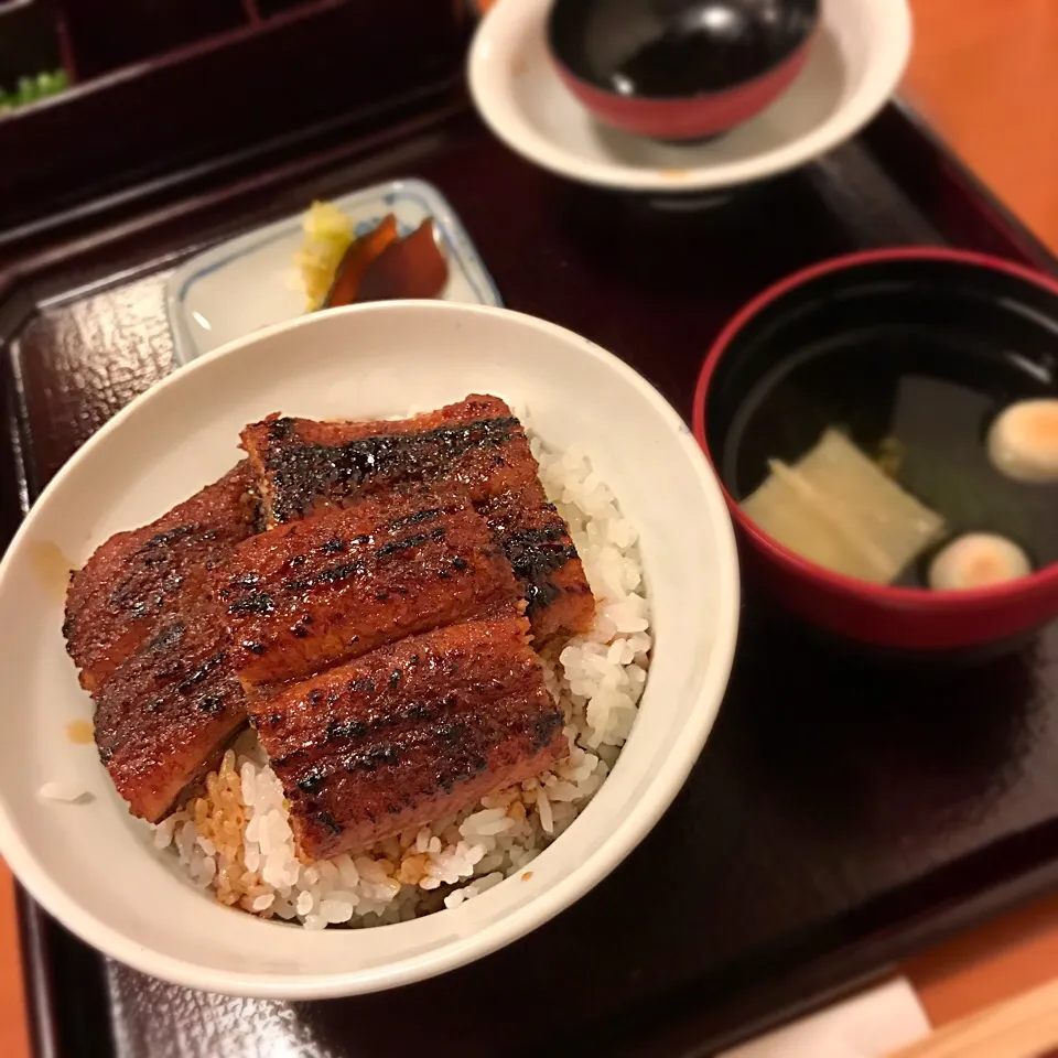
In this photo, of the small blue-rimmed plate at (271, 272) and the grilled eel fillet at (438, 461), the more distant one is the small blue-rimmed plate.
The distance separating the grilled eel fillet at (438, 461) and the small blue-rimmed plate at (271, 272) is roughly 14 cm.
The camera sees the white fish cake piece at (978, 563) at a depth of 33 cm.
